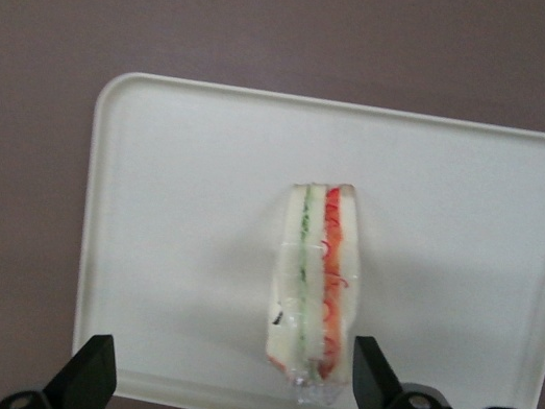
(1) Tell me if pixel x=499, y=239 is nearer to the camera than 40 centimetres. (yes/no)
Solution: Yes
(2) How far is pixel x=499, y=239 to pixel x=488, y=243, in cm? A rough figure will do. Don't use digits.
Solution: One centimetre
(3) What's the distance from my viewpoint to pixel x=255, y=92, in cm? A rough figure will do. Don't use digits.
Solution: Thirty-one centimetres
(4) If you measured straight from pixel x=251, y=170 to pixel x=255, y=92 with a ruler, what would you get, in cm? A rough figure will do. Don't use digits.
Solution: Six centimetres
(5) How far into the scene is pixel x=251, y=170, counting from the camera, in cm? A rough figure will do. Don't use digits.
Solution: Thirty-two centimetres
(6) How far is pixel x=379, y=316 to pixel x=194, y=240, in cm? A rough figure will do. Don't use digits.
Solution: Sixteen centimetres
